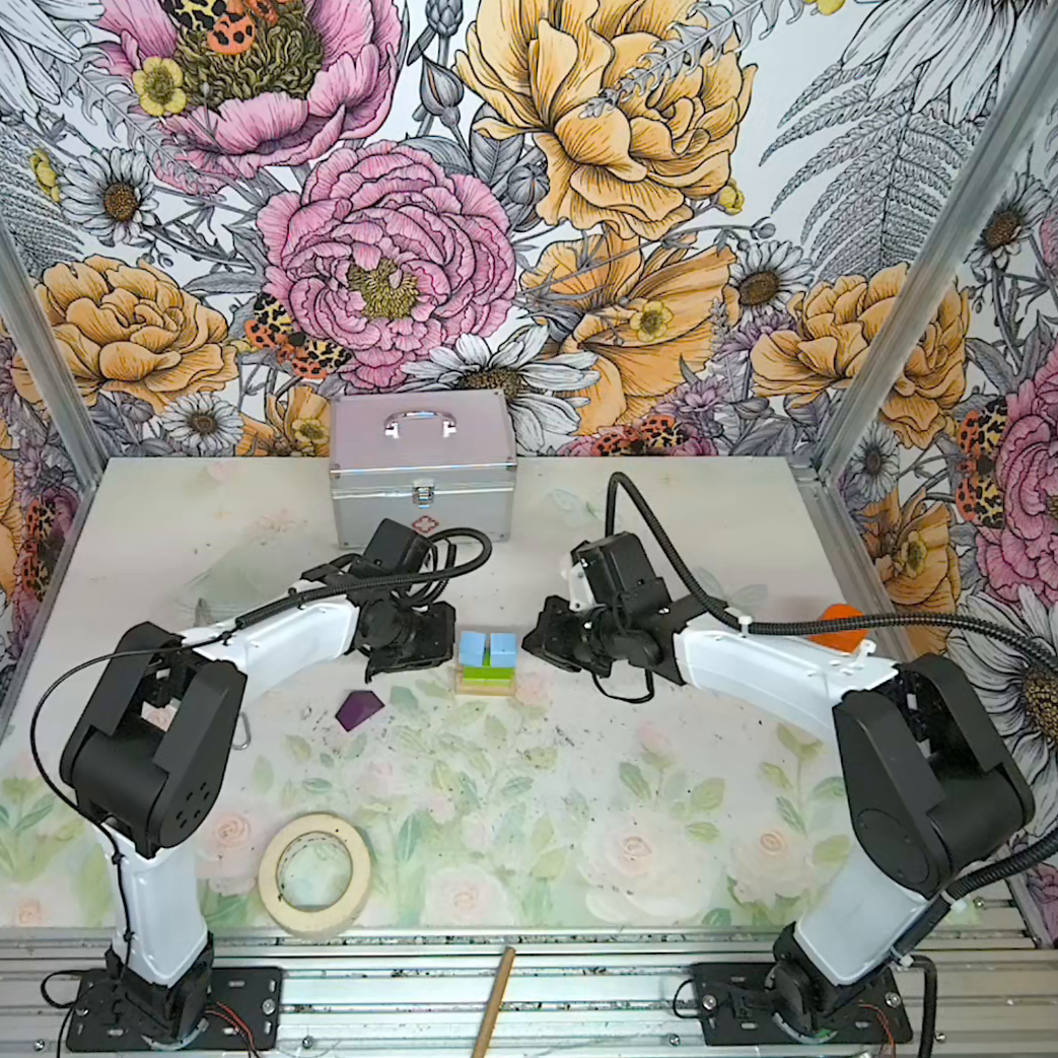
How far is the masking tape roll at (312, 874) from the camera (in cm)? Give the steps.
True size ≈ 12.0 cm
Endpoints: (271, 833), (354, 916)
Size in pixels = √((354 - 271)² + (916 - 833)²) = 117 px
Focal length ≈ 770 px
Distance from the camera = focal length · true size / size in pixels = 770 · 12.0 / 117 = 79.0 cm
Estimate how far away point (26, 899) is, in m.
0.817
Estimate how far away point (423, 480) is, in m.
1.019
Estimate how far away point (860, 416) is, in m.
1.180
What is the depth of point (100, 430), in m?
1.210
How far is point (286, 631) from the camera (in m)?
0.600
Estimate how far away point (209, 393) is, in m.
1.161
